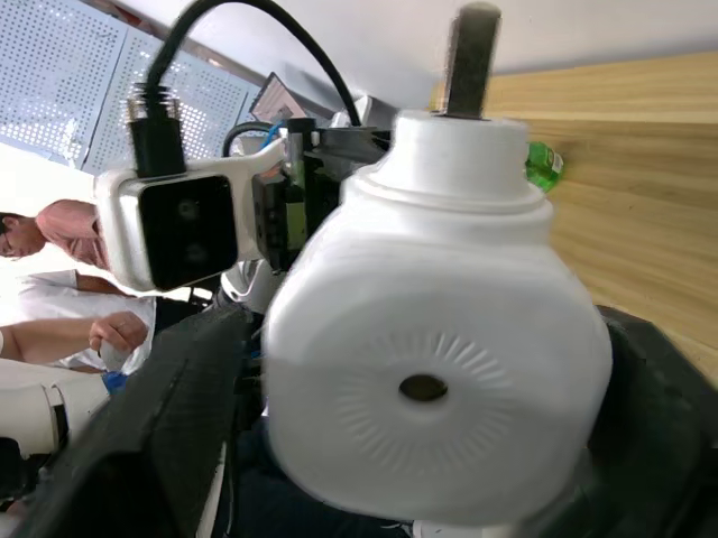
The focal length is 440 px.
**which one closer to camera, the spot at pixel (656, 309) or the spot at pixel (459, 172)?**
The spot at pixel (459, 172).

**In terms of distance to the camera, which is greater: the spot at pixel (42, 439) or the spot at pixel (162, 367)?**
The spot at pixel (42, 439).

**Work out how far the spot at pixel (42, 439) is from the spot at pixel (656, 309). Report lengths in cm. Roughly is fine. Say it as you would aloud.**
Forty-two centimetres.

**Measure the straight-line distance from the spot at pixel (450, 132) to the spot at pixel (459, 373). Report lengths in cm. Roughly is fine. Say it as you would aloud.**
Four centimetres.

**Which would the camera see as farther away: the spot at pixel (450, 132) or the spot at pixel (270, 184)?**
The spot at pixel (270, 184).

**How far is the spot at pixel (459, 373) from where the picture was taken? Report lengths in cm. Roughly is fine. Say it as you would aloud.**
Seven centimetres.

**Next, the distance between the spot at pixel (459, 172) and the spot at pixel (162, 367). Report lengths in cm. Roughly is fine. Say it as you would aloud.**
Six centimetres.

